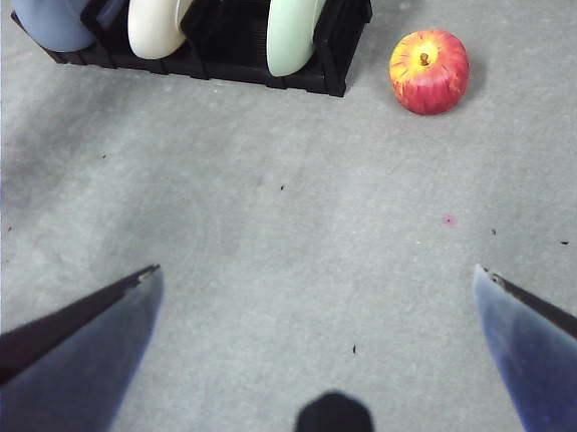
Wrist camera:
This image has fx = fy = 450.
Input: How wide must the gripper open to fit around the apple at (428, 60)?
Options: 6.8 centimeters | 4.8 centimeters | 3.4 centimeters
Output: 6.8 centimeters
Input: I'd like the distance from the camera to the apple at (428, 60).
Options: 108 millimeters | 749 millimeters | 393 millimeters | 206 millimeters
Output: 393 millimeters
